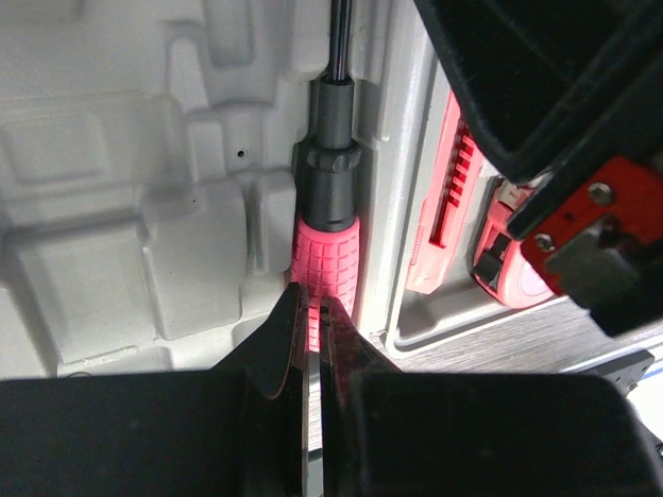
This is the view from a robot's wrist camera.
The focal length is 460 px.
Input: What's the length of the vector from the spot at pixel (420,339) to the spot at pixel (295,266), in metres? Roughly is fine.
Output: ~0.08 m
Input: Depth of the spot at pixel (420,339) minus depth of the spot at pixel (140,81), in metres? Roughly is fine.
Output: ~0.09 m
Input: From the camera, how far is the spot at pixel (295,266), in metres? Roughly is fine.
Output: ~0.15 m
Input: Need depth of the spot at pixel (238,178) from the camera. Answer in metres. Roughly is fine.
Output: ~0.12 m
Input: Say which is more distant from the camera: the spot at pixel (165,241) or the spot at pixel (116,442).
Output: The spot at pixel (165,241)
